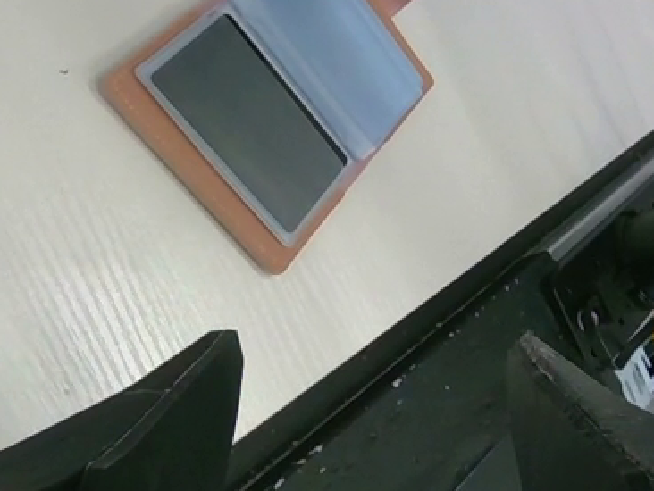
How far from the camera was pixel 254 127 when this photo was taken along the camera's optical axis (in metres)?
0.302

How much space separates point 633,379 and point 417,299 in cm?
19.2

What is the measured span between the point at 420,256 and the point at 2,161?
0.651ft

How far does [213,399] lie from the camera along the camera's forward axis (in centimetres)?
12.7

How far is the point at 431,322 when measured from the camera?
354 mm

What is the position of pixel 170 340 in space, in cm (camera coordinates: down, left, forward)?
(3.6, 5.9, 26.9)

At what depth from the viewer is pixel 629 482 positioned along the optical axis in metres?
0.075

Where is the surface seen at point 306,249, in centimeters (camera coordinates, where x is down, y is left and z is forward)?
(0.2, 0.9, 31.6)

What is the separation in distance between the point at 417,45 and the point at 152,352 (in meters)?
0.229

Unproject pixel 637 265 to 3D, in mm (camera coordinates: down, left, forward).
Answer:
(13, -200, 439)

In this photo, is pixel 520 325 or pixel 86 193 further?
pixel 520 325

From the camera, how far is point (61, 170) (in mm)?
257

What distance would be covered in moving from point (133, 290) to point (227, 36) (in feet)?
0.388

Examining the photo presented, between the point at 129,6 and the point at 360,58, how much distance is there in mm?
115

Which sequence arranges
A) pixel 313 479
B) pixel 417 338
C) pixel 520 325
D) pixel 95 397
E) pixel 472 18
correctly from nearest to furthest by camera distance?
pixel 95 397 → pixel 313 479 → pixel 417 338 → pixel 520 325 → pixel 472 18

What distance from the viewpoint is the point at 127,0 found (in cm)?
28.8

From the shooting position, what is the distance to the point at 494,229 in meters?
0.399

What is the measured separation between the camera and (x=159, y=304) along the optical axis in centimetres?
26.9

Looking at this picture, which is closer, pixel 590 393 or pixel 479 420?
pixel 590 393

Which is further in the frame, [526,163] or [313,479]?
[526,163]

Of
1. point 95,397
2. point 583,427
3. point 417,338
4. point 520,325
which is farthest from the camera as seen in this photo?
point 520,325

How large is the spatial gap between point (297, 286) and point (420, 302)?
75 millimetres

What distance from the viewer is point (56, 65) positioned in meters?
0.265
